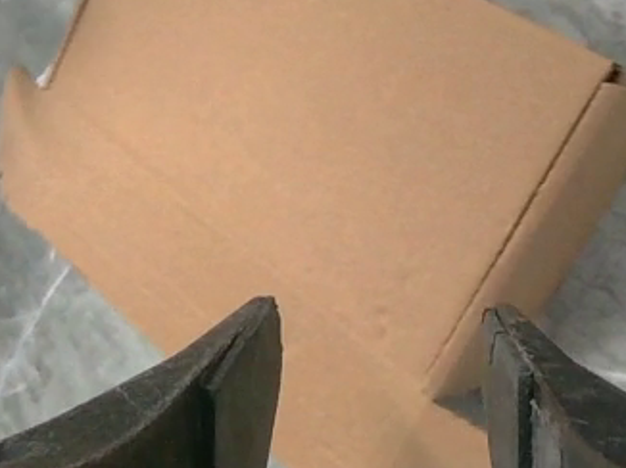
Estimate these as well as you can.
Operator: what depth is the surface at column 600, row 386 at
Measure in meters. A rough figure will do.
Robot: ~0.10 meters
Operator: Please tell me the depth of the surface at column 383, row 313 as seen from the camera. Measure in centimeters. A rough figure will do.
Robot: ~20 centimeters
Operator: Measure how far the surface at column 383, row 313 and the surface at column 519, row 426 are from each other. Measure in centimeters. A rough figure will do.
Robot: ~9 centimeters
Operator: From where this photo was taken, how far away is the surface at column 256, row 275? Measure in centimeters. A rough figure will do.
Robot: ~22 centimeters
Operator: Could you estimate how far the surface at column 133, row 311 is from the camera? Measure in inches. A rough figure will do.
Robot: ~10 inches
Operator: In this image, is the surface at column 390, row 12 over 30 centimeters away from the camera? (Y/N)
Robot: N
